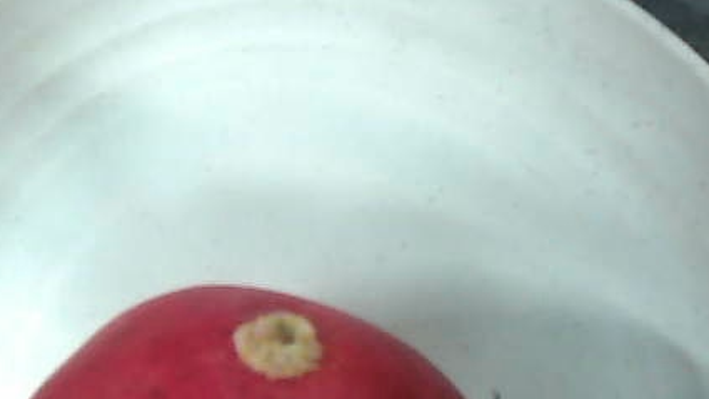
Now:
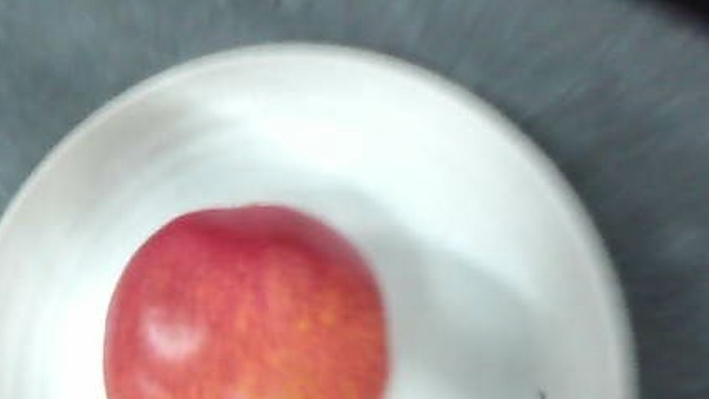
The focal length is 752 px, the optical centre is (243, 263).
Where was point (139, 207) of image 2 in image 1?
[26, 180]
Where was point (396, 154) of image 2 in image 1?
[427, 70]
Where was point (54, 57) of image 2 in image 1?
out of view
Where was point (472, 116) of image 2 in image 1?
out of view
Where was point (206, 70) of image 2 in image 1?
out of view
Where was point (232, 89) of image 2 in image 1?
out of view
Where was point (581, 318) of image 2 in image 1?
out of view
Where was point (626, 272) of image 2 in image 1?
out of view
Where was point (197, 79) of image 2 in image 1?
out of view
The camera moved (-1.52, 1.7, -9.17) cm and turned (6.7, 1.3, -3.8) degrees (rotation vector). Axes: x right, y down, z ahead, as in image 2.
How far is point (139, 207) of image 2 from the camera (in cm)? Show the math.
Same point in image 1: (26, 180)
Lens distortion: small
With the camera's turn undone = (26, 180) rotated by (-6.7, -1.3, 3.8) degrees = (12, 253)
Parallax in x = 12 - 139 = -127 px
Pixels from centre = 12 - 243 = -231 px
Depth = (focal length * move right - pixels from centre * move ahead) / parallax = (752 * (-1.52) - (-231) * (-9.17)) / (-127) = (-1143.04 - 2118.27) / (-127) = -3261.31 / (-127) = 25.7 cm
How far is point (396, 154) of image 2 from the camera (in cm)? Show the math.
Same point in image 1: (427, 70)
Lens distortion: small
With the camera's turn undone = (427, 70) rotated by (-6.7, -1.3, 3.8) degrees = (414, 174)
Parallax in y = 174 - 154 = 20 px
Pixels from centre = 174 - 263 = -89 px
Depth = (focal length * move down - pixels from centre * move ahead) / parallax = (752 * 1.7 - (-89) * (-9.17)) / 20 = (1278.4 - 816.13) / 20 = 462.27 / 20 = 23.1 cm
